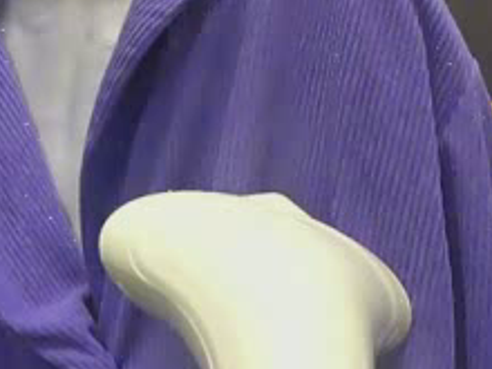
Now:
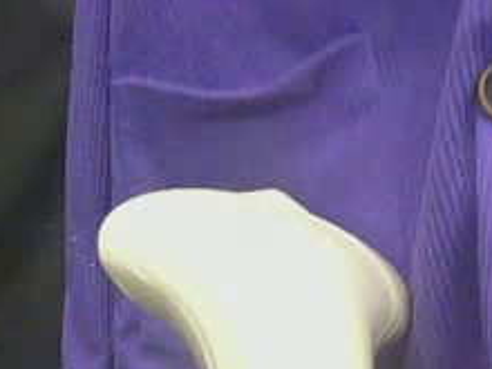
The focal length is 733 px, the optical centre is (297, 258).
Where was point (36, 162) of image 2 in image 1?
out of view
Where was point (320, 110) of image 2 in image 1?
out of view
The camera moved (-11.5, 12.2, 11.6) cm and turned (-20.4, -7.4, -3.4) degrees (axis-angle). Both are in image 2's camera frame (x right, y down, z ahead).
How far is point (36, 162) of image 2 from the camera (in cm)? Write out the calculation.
In image 1: out of view, so can't triangulate
Estimated depth ~ 86.0 cm
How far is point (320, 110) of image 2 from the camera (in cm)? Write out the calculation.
In image 1: out of view, so can't triangulate
Estimated depth ~ 26.2 cm
